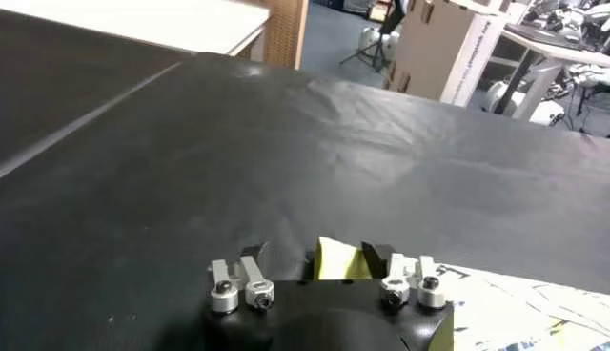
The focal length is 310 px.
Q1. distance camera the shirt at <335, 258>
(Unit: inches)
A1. Around 9.2 in.

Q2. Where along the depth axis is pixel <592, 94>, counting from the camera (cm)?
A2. Around 374.6 cm.

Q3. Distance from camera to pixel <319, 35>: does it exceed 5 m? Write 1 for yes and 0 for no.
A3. 0

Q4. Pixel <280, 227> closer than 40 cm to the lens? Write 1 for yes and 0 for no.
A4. 1

